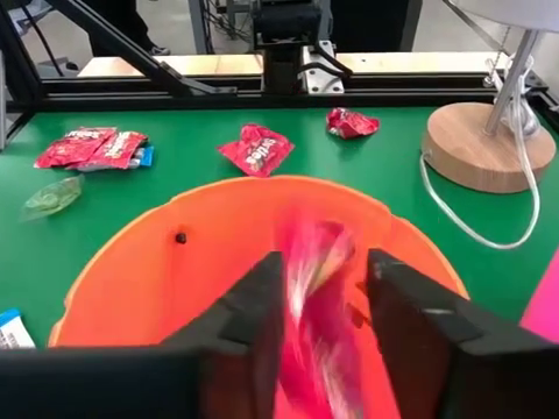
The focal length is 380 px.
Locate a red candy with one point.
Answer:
[310,290]

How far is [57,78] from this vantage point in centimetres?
57.6

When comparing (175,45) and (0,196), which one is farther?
(175,45)

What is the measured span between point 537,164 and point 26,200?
0.55 metres

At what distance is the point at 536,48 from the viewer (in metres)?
0.35

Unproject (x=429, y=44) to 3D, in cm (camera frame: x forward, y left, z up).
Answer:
(269.3, -108.5, 119.3)

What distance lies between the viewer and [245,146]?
0.45m

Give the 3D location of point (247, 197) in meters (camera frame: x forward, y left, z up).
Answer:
(0.227, 0.019, 0.007)

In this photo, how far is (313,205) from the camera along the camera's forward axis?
22.8 cm

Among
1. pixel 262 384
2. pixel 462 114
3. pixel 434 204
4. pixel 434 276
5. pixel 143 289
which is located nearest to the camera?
pixel 262 384

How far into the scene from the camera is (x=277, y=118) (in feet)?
1.70

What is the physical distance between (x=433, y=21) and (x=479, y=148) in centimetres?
316.2

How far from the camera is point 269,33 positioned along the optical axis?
0.46m

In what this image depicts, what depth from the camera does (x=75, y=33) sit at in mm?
2556

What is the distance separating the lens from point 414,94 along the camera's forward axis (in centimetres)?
52.7

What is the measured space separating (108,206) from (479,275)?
1.210ft

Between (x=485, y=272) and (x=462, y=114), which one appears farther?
(x=462, y=114)

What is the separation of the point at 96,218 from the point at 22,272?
80 millimetres
